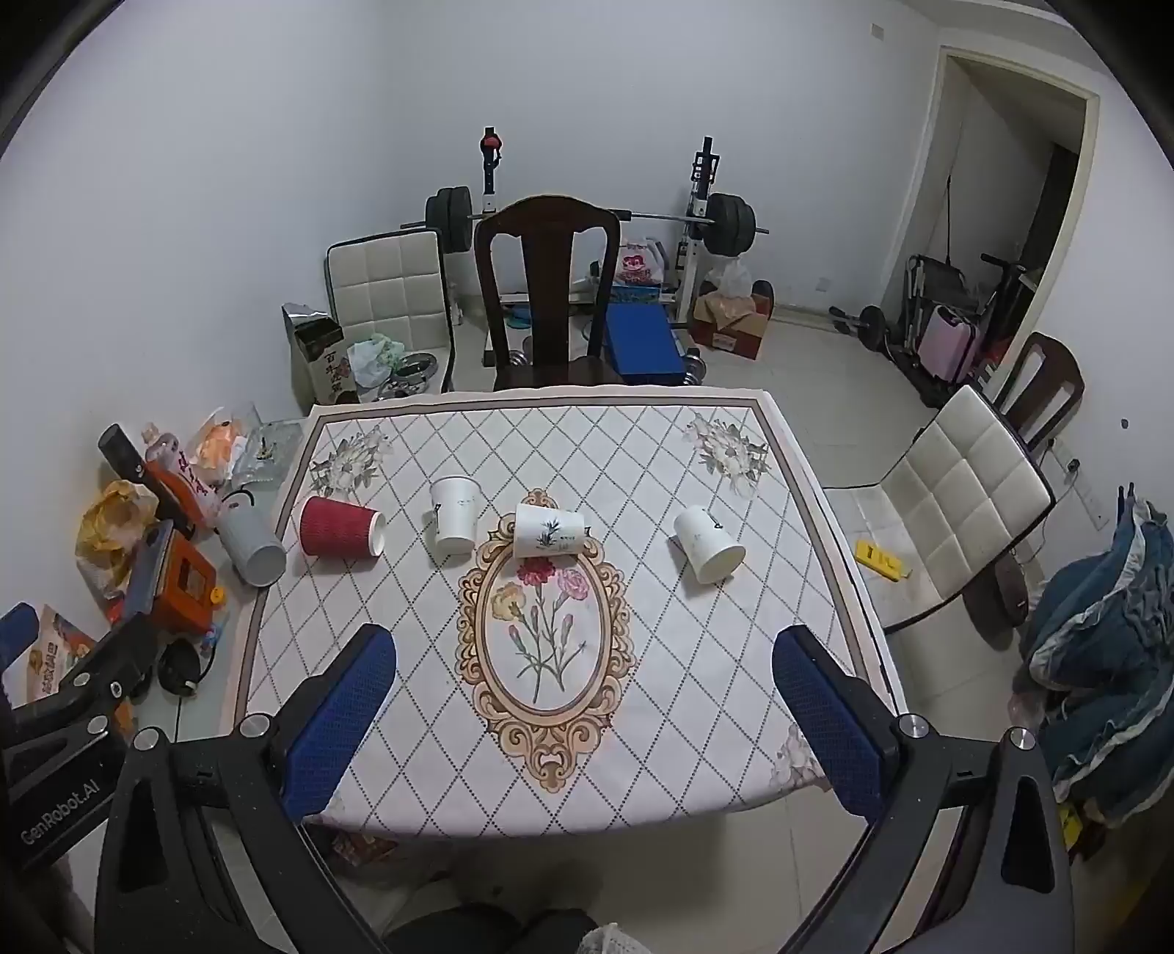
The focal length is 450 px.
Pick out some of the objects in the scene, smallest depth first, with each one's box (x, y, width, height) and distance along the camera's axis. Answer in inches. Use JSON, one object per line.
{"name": "red paper cup", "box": [299, 497, 87, 62], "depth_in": 20.6}
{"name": "white paper cup", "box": [674, 506, 71, 79], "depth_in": 20.9}
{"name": "white paper cup", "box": [514, 503, 73, 55], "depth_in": 21.5}
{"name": "white paper cup", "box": [431, 476, 49, 79], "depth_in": 22.4}
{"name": "yellow object", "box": [855, 539, 49, 43], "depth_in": 37.6}
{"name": "cardboard box", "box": [282, 303, 76, 103], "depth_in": 39.8}
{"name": "dark wooden chair", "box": [474, 195, 149, 195], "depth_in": 43.2}
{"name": "white cushioned chair", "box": [325, 230, 130, 161], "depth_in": 49.3}
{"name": "barbell", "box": [401, 186, 369, 71], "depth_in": 67.2}
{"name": "pink suitcase", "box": [918, 305, 62, 79], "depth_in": 75.2}
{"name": "cardboard box", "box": [690, 296, 79, 64], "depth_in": 82.6}
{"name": "barbell", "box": [829, 305, 58, 47], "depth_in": 93.1}

